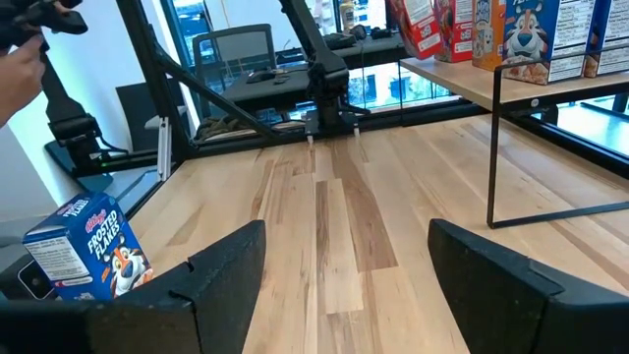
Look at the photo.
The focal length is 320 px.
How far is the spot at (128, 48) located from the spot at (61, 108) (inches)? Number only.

122.8

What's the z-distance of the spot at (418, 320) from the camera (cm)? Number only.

27.7

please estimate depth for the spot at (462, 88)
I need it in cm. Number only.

38.4

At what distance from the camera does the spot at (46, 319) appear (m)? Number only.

0.035

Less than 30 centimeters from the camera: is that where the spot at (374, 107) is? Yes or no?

No

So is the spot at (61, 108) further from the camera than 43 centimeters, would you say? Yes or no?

Yes

